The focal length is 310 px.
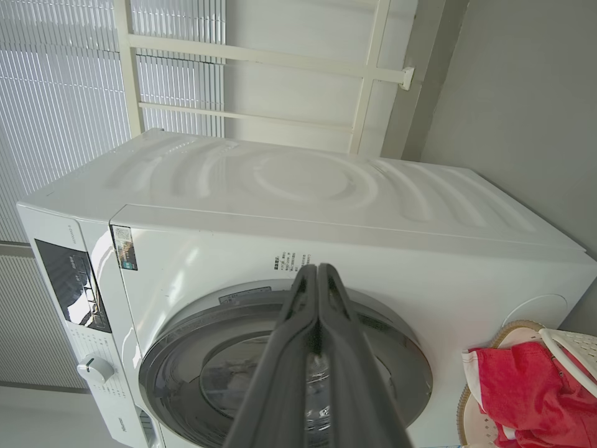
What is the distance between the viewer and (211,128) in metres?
1.194

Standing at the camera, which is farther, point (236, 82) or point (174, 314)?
point (236, 82)

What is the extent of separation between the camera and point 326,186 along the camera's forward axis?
0.526m

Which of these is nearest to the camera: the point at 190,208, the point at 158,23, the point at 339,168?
the point at 190,208

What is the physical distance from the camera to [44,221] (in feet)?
1.249

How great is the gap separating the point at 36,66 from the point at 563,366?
64.76 inches

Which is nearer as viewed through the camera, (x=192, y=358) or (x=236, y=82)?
(x=192, y=358)

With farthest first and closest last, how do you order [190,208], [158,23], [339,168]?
[158,23]
[339,168]
[190,208]

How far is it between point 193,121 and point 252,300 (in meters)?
0.995

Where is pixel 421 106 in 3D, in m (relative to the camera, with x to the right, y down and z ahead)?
(0.446, -0.423, 1.081)

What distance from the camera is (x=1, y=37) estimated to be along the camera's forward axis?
1027 millimetres

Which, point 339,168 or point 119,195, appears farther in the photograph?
point 339,168

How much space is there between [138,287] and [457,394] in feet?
1.945

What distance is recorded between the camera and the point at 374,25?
3.329ft

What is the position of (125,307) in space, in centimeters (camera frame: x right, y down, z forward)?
(-26.5, 12.8, 46.6)

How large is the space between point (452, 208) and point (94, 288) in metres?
0.565

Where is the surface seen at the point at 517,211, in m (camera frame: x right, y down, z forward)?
(0.390, -0.021, 0.525)

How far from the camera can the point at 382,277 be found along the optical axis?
430 mm

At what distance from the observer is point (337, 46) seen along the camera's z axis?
1.104 meters

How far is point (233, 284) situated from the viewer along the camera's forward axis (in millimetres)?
445

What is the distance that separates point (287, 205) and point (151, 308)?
0.262 meters

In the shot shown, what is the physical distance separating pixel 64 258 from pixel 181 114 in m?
0.897

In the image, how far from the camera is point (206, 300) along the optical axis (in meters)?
0.434
